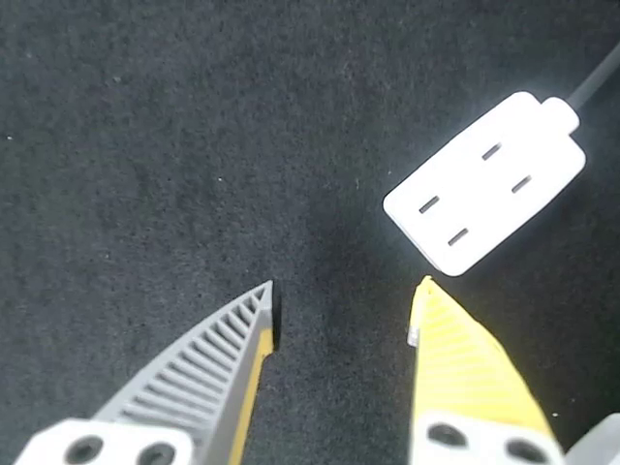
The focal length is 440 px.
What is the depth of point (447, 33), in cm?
13.7
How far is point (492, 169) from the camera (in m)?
0.120
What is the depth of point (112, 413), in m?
0.080
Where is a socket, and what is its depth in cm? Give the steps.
Location: (484, 179)
Opposite edges: (489, 111), (557, 194)
Apparent span = √((557 − 489)² + (194 − 111)²) = 107 px
True span ≈ 2.9 cm
Depth = focal length × true span / apparent span = 440 × 2.9 / 107 = 11.9 cm
